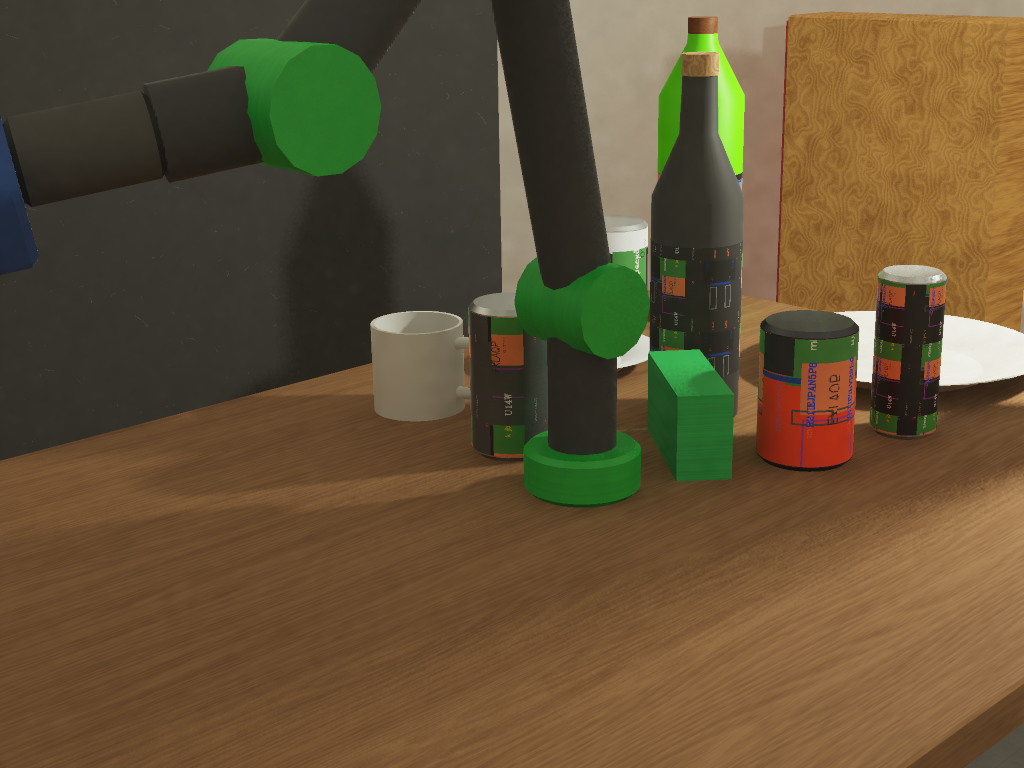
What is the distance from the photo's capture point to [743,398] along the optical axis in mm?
1293

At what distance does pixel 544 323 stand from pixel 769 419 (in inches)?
7.98

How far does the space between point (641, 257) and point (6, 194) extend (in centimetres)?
90.3

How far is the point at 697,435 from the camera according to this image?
1091 mm

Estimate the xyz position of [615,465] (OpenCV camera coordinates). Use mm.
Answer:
(74, 58, 1047)

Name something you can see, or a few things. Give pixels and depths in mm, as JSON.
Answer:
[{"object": "can", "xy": [907, 351], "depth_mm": 1156}, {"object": "mug", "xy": [418, 365], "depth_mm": 1233}]

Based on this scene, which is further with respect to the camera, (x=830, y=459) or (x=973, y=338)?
(x=973, y=338)

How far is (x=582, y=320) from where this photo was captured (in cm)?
100.5

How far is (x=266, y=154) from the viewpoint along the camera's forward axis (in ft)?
2.448

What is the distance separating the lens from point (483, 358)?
112.8 cm

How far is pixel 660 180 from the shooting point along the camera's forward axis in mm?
1198

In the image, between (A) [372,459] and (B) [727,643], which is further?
(A) [372,459]

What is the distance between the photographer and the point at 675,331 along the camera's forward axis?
1209mm

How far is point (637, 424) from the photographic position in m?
1.229

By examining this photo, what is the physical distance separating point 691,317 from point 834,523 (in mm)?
249

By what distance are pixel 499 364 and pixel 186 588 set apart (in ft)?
1.015

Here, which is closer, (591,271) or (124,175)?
(124,175)

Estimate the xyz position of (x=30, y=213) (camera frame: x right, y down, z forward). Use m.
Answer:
(-0.485, -0.172, 1.478)
